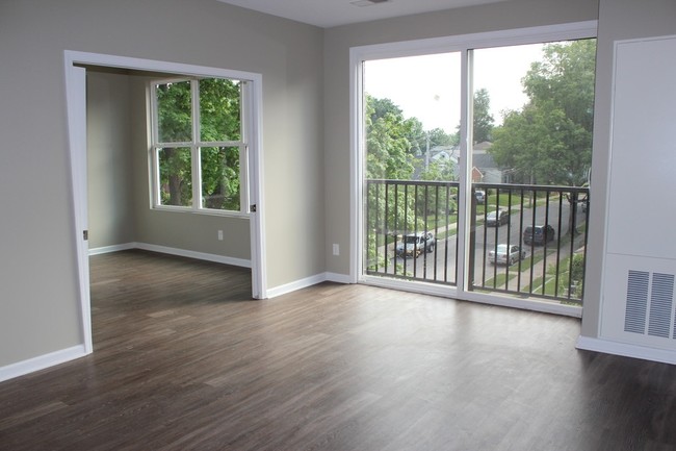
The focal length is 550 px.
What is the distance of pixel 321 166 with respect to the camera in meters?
5.71

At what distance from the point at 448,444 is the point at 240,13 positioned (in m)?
3.76

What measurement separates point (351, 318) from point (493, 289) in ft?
4.49

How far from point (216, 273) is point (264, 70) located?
7.84 ft

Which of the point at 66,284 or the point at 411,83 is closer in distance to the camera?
the point at 66,284

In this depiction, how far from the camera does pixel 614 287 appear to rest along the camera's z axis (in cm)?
369

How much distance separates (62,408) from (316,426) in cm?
140

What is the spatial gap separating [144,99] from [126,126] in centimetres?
48

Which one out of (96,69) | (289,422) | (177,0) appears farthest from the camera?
(96,69)

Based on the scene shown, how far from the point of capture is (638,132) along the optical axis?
350 cm

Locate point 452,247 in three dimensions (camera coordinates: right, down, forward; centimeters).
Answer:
(106, 20, 510)

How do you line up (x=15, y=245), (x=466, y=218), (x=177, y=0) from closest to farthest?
(x=15, y=245)
(x=177, y=0)
(x=466, y=218)

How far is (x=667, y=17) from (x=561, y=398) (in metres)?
2.36

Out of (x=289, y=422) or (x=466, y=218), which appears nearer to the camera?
(x=289, y=422)

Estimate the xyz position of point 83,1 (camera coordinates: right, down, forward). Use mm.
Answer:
(-1647, -1449, 3566)

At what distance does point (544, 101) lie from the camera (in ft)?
14.6

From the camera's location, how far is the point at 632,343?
12.0 feet

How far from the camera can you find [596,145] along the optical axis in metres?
3.64

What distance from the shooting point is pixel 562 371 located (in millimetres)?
3402

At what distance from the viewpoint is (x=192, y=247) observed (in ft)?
23.0

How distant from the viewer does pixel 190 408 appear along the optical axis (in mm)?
2957

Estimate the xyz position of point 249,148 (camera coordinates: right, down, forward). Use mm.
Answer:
(-803, -695, 4973)

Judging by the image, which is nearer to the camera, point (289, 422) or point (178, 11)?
point (289, 422)
